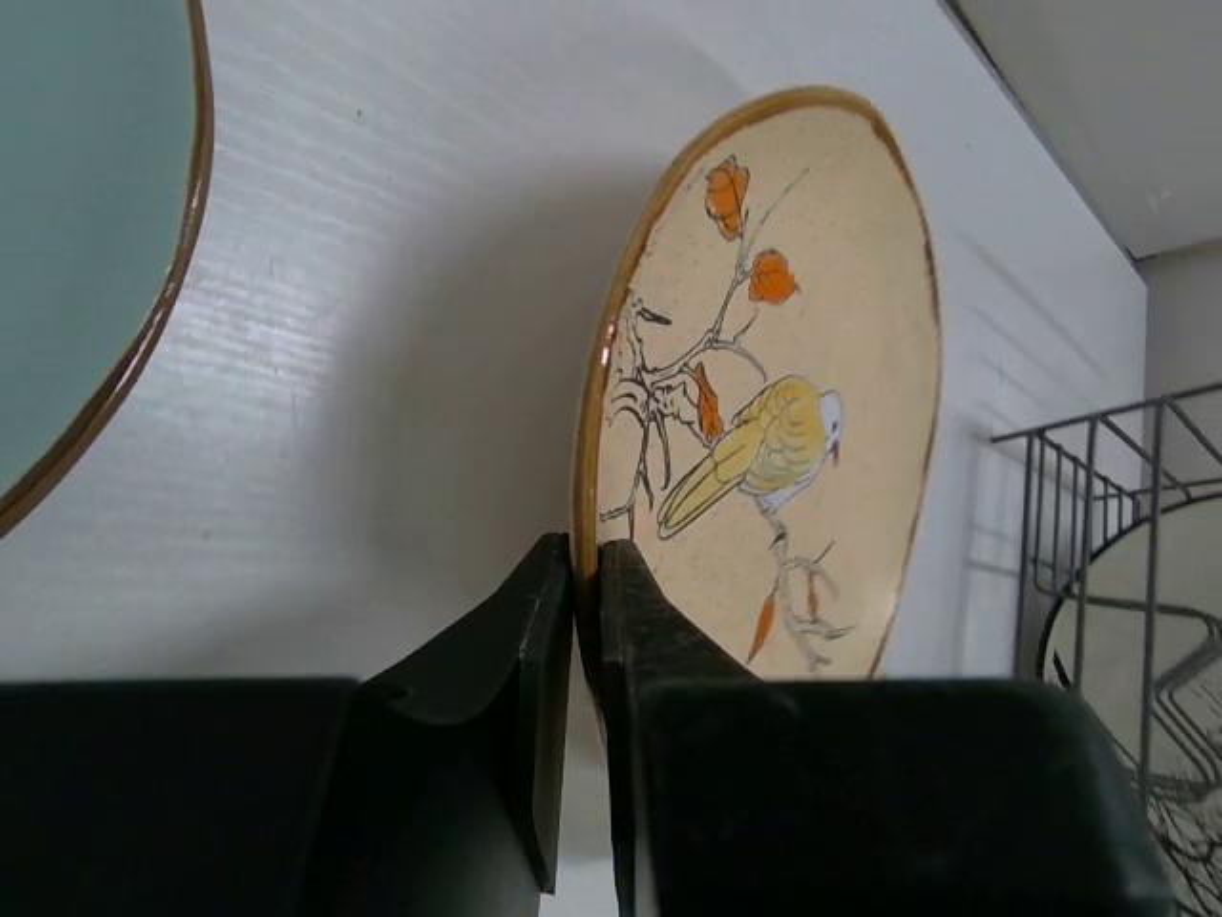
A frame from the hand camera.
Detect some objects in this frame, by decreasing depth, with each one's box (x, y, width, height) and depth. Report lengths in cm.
1. metal wire dish rack: [993, 382, 229, 533], 36.9 cm
2. white plate: [1039, 497, 183, 416], 33.4 cm
3. pale green plate: [0, 0, 212, 533], 10.9 cm

